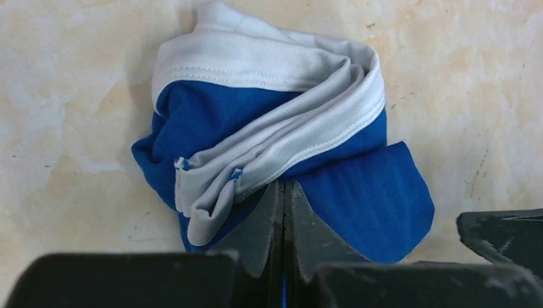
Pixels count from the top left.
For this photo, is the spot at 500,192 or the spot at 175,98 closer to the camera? Measured from the camera, the closer of the spot at 500,192 and the spot at 175,98 is the spot at 175,98.
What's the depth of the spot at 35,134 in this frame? From where the picture was taken, the spot at 35,134 is about 12.2 centimetres away.
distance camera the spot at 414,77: The camera depth at the spot at 414,77 is 19.2 centimetres.
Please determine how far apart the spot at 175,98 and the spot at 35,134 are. The direct distance between the spot at 175,98 and the spot at 35,134 works out to 4.7 centimetres.
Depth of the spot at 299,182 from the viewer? From where the picture was taken, the spot at 299,182 is about 14.5 centimetres away.
